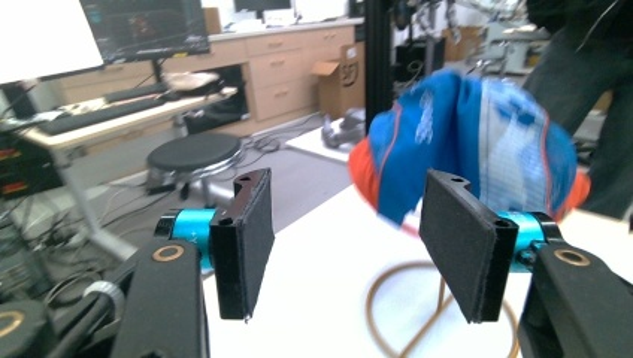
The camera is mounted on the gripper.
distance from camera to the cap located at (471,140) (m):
0.220
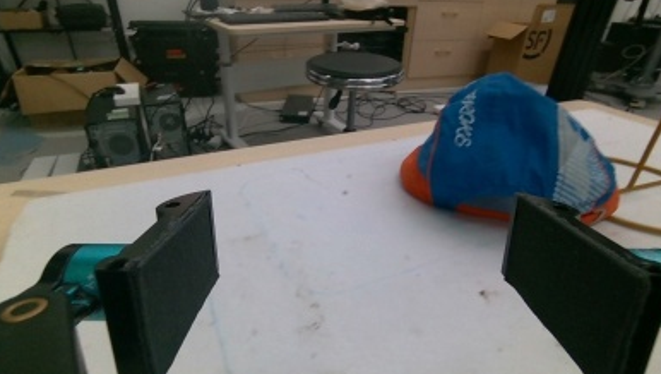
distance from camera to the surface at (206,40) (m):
2.493
